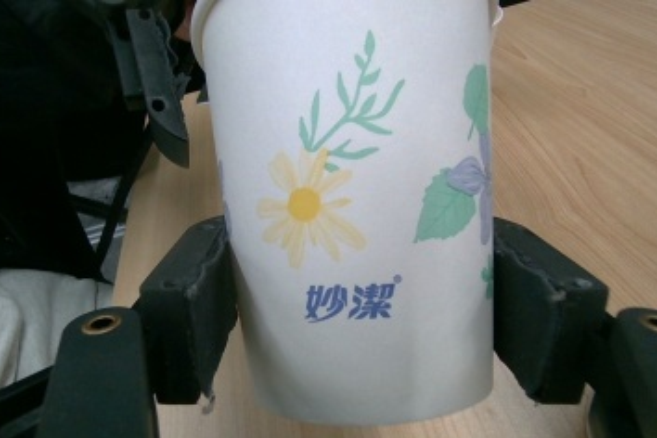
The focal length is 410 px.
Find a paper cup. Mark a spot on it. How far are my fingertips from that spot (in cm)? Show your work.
Where the fingertips would meet: at (352, 245), depth: about 11.2 cm
Paper cup: at (349, 86), depth: about 6.8 cm
Forward = object depth - fingertip depth = 6.8 - 11.2 = -4.4 cm
Right of the fingertips: about -0.4 cm
Down from the fingertips: about -2.9 cm
Distance = sqrt(forward^2 + right^2 + down^2) = sqrt((-4.4)^2 + (-0.4)^2 + (-2.9)^2) = 5.3 cm
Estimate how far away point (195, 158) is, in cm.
38.4
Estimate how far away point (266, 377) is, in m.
0.084
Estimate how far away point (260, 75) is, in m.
0.071
